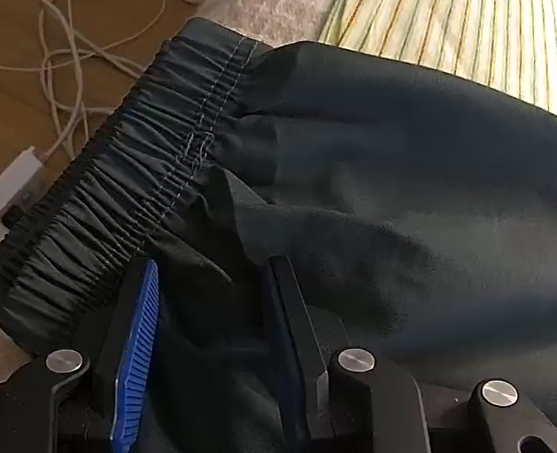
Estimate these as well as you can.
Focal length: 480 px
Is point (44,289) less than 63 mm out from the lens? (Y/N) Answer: N
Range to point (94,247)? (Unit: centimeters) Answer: 12.3 cm.
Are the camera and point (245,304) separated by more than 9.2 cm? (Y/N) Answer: Y
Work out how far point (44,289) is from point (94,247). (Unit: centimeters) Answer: Estimated: 1.8 cm.
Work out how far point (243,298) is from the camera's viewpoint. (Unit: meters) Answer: Around 0.124 m.
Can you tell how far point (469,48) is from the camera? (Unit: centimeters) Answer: Point (469,48) sits about 21.7 cm away.
